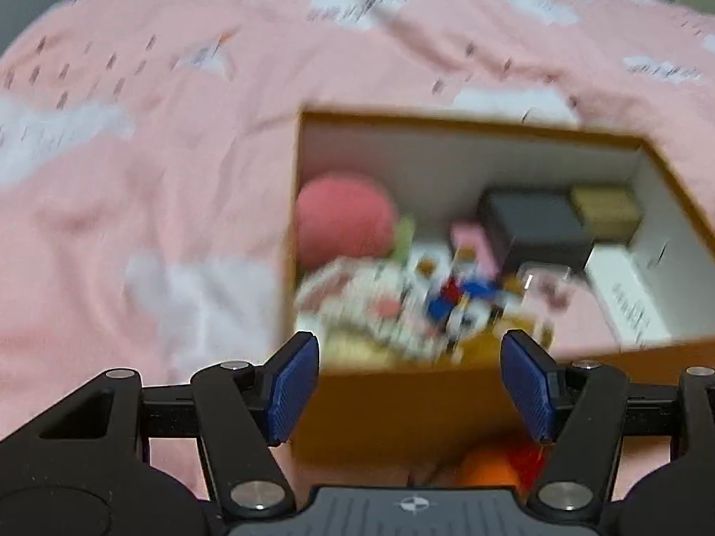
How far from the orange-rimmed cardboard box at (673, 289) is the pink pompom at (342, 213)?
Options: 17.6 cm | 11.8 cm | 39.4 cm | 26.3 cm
26.3 cm
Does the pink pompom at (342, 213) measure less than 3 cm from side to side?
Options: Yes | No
No
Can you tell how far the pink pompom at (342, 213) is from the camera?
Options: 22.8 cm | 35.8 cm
35.8 cm
